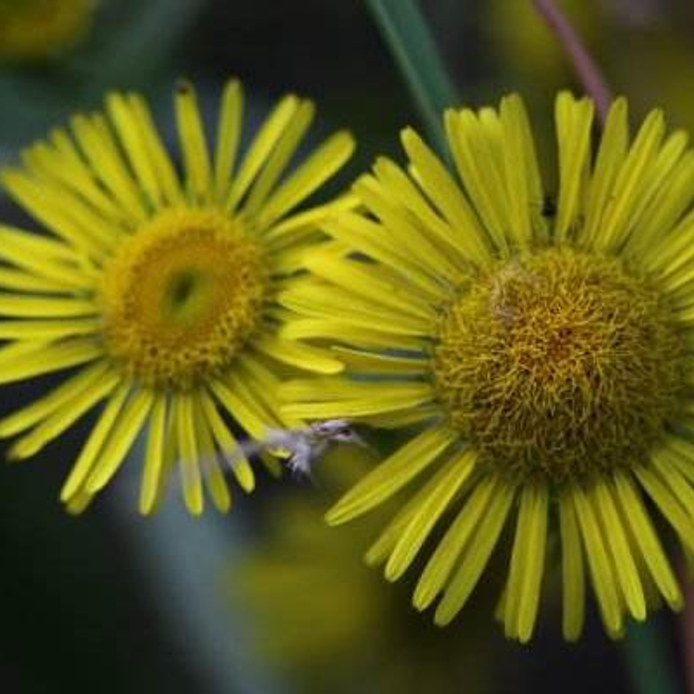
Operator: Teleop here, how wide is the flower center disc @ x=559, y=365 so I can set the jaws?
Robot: ~13 mm
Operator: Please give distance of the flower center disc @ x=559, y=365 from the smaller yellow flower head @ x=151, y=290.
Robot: ~25 mm
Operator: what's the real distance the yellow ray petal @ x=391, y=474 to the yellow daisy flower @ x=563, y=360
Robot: ~10 mm
